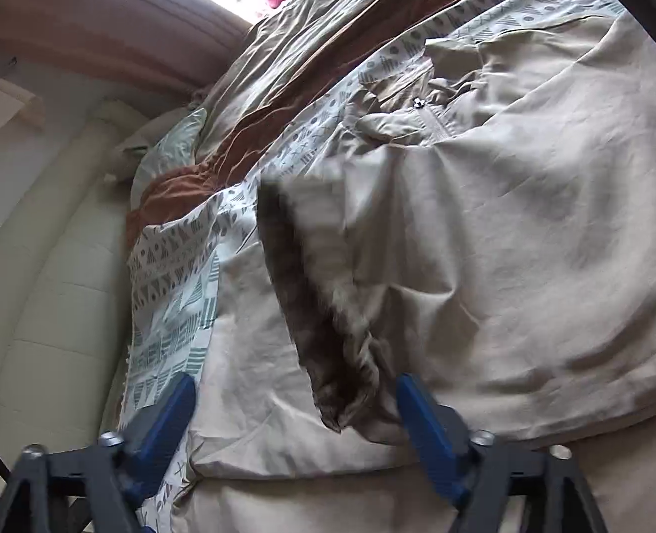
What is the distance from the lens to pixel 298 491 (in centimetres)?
19.1

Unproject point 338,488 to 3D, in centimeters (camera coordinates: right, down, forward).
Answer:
(1.1, 14.9, 17.5)

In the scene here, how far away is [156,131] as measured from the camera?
1.031 m

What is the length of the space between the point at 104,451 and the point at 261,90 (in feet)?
2.849

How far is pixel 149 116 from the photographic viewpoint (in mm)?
1259

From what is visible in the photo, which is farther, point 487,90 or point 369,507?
point 487,90

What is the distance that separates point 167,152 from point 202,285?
476mm

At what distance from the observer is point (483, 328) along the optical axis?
0.573ft

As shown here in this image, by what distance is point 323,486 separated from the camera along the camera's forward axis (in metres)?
0.183

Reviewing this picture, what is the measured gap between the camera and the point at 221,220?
1.821 feet

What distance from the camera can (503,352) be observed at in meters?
0.159

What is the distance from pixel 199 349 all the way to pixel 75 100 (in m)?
1.585

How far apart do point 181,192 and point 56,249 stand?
0.530 m

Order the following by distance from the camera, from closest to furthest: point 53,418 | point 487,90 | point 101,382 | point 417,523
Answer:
point 417,523, point 487,90, point 53,418, point 101,382

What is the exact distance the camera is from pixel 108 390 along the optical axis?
2.254 feet

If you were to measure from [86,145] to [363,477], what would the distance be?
1543mm

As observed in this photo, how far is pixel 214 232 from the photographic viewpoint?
573 millimetres

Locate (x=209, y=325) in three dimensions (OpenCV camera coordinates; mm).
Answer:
(-180, 88, 451)

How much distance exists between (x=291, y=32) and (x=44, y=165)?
1070mm

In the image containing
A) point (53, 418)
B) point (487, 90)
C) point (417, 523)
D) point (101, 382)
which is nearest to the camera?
point (417, 523)

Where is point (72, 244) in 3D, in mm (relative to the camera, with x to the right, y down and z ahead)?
(-828, -94, 784)

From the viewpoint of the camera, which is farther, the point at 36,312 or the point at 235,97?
the point at 235,97

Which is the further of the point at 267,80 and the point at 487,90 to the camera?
the point at 267,80
